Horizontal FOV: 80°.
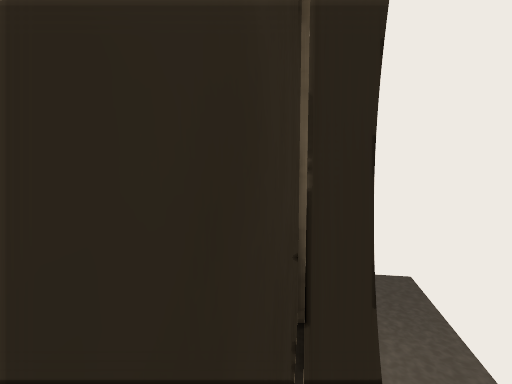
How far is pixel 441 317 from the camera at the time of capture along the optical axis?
2202 mm

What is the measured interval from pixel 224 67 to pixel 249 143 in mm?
83

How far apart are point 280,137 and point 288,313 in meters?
0.594

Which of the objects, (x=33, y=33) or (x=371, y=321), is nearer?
(x=371, y=321)

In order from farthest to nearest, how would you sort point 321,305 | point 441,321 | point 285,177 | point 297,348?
1. point 441,321
2. point 297,348
3. point 285,177
4. point 321,305

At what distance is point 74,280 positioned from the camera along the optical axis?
2.41 inches

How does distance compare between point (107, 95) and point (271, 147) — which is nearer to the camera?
point (107, 95)

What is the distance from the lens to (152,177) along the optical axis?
0.092 m

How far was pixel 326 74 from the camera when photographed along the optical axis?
69 millimetres

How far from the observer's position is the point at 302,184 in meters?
2.007

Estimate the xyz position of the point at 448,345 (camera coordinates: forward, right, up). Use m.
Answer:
(1.890, 1.201, -0.958)

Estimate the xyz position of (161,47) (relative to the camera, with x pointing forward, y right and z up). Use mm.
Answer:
(96, -30, 46)

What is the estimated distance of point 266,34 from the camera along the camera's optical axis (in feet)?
1.092

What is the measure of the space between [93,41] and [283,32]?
561mm

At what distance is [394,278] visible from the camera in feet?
9.402

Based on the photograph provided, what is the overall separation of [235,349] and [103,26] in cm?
20.2

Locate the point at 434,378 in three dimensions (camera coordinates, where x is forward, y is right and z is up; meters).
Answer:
(1.621, 0.955, -0.998)

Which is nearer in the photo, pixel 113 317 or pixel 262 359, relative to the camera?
pixel 113 317

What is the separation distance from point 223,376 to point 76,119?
0.170 meters

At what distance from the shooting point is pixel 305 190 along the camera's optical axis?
2.010m

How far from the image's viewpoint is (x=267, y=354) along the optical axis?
0.393 meters

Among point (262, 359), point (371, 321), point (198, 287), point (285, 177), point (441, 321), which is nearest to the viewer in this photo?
point (371, 321)

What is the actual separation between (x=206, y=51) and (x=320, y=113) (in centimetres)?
7.1
